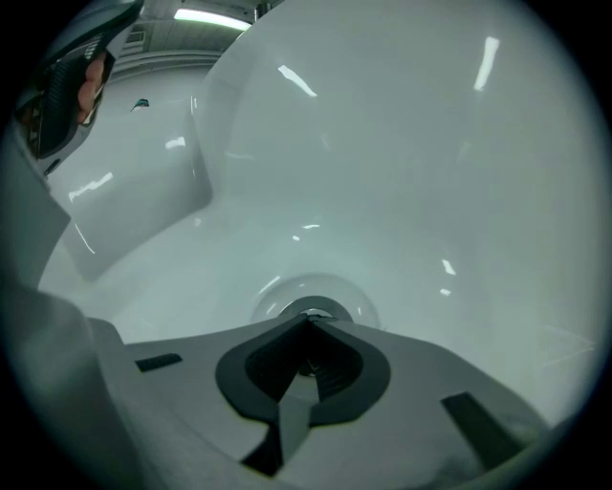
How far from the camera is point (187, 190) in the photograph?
1.393 ft

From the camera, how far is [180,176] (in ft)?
1.33

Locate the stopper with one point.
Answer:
(308, 306)
